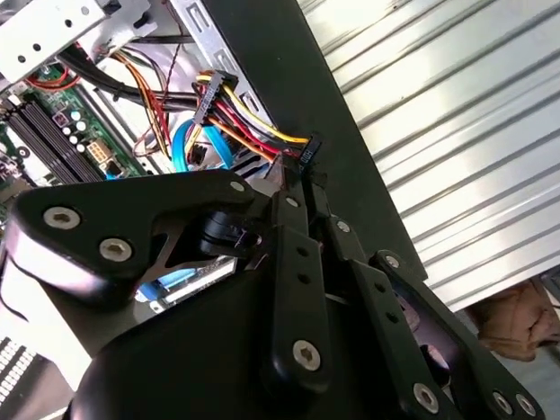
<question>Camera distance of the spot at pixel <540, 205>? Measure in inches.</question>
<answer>Roughly 16.4 inches</answer>
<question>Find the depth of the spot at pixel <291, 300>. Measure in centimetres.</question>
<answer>Roughly 7.5 centimetres</answer>
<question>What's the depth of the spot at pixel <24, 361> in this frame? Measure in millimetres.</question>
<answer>Roughly 409 millimetres</answer>
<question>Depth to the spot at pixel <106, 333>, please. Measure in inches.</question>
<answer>Roughly 2.6 inches</answer>
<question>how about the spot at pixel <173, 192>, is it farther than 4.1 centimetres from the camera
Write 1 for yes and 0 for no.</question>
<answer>1</answer>
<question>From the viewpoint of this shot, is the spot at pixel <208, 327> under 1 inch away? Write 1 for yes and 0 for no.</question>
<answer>0</answer>
